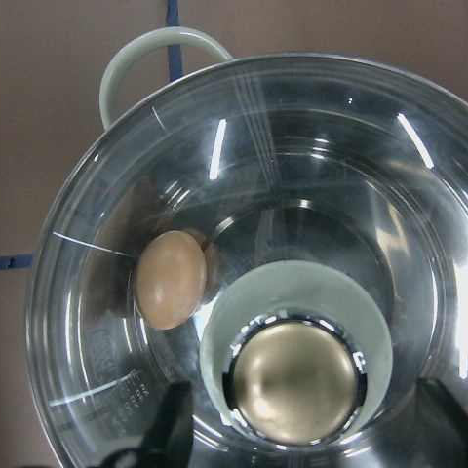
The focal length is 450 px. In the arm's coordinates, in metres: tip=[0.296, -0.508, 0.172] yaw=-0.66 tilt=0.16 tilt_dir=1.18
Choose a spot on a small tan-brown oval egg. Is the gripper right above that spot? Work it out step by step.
Small tan-brown oval egg: pixel (170, 283)
Going straight down, the gripper lands at: (301, 397)
Gap right in the picture ≈ -0.072 m
Gap up in the picture ≈ 0.035 m
Picture right, in the arm's axes = (cos(yaw), sin(yaw)) = (cos(-0.66), sin(-0.66)) = (0.790, -0.613)
Picture up, in the arm's axes = (-sin(yaw), cos(yaw)) = (0.613, 0.790)
Move = gap right · picture right + gap up · picture up = -0.072 · (0.790, -0.613) + 0.035 · (0.613, 0.790) = (-0.035, 0.072) m
New position = tip + move = (0.296, -0.508) + (-0.035, 0.072) = (0.261, -0.436) m
Distance to move = √((-0.035)² + 0.072²) = 0.080 m
Lined up (within 0.02 m)? 0.080 ≥ 0.02, so no
